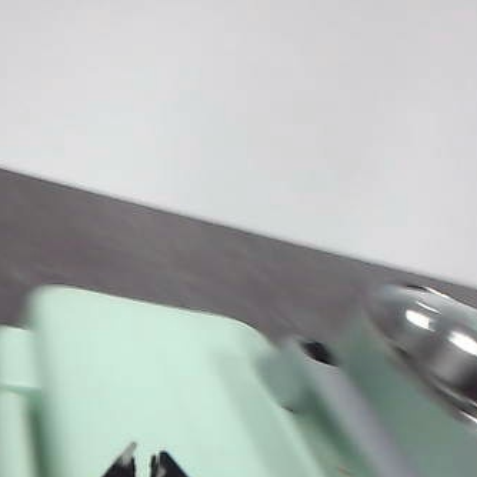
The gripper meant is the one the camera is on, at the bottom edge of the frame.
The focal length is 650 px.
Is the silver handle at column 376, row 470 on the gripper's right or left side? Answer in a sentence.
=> In this image, the silver handle at column 376, row 470 sits on the gripper's right.
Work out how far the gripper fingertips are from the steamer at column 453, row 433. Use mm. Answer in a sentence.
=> The steamer at column 453, row 433 lies roughly 261 millimetres from the fingertips.
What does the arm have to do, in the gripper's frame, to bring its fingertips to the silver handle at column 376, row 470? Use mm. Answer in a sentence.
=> The TCP reaches the silver handle at column 376, row 470 after a tool-frame translation of 103 millimetres right, 94 millimetres down and 144 millimetres forward.
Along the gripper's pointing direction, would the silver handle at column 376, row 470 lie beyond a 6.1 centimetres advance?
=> yep
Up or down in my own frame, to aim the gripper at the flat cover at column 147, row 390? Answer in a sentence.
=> To aim directly at the flat cover at column 147, row 390, the end effector must shift, in its own frame, down.
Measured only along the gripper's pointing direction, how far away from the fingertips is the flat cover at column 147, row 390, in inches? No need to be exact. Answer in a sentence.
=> The gripper's remaining advance to be level with the flat cover at column 147, row 390 is 8 inches.
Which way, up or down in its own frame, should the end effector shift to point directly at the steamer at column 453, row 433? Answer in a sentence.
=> In the gripper's frame, the vertical direction toward the steamer at column 453, row 433 is down.
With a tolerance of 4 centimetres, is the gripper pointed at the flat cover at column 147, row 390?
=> nope
